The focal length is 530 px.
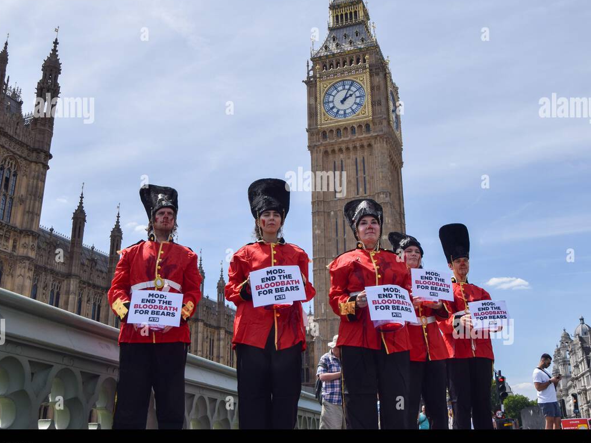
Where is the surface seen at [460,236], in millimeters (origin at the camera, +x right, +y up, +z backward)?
(1805, -167, -5765)

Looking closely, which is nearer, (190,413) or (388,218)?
(190,413)

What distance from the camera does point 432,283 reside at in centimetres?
454

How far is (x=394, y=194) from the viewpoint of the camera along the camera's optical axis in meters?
50.0

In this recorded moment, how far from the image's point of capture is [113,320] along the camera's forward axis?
3463cm

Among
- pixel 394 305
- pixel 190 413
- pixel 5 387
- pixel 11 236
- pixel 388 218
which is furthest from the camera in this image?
pixel 388 218

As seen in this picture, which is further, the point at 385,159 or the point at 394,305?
the point at 385,159

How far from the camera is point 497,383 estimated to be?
1657 cm

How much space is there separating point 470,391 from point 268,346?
2.28 meters

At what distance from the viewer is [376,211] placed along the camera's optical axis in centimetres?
439

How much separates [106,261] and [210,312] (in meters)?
9.15

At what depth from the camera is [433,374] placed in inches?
186

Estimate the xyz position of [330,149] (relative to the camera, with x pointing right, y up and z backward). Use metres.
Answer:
(3.24, 6.61, -48.61)

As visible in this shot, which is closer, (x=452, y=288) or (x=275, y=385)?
(x=275, y=385)

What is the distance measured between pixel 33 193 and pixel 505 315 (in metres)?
24.5

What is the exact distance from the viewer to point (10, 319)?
3110 millimetres

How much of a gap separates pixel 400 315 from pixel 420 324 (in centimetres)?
108

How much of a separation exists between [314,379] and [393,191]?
65.7 ft

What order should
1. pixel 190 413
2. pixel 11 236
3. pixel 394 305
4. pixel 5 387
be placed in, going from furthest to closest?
pixel 11 236
pixel 190 413
pixel 394 305
pixel 5 387

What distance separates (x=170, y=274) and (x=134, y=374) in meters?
0.75

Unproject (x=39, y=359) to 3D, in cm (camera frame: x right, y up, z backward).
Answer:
(-154, -83, -331)

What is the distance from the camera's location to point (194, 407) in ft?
16.1

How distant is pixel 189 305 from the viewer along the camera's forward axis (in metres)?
3.91
